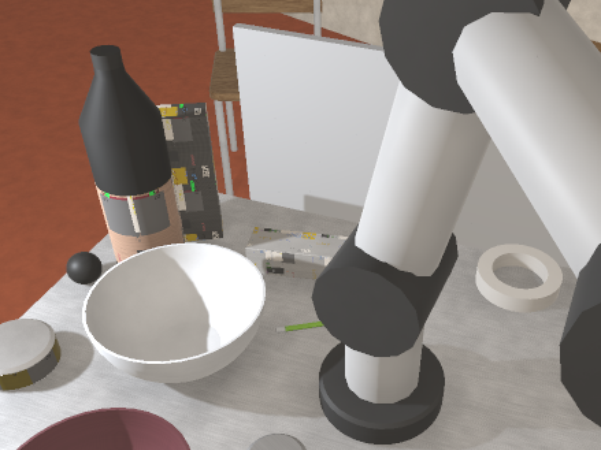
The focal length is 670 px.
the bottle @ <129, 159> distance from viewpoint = 30.7 in.
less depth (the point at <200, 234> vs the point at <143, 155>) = The point at <143, 155>.
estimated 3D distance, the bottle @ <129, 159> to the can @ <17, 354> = 9.7 in.
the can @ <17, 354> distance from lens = 30.6 in.
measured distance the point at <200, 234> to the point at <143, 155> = 8.7 in.
